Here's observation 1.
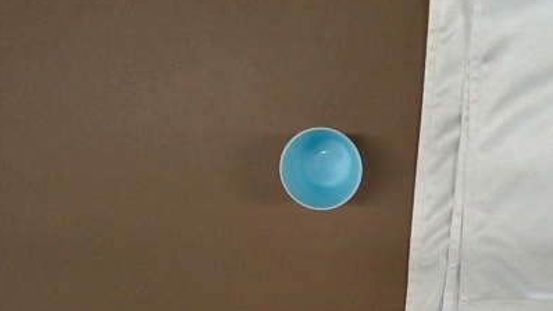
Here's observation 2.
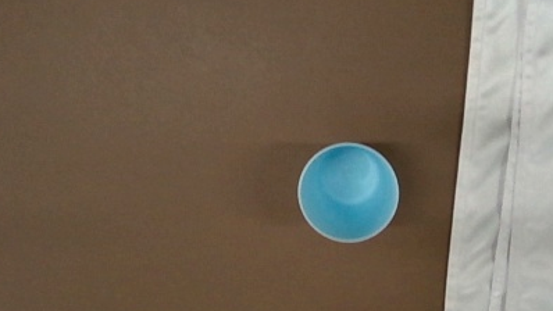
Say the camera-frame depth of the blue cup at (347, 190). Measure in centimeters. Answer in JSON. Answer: {"estimate_cm": 48.4}
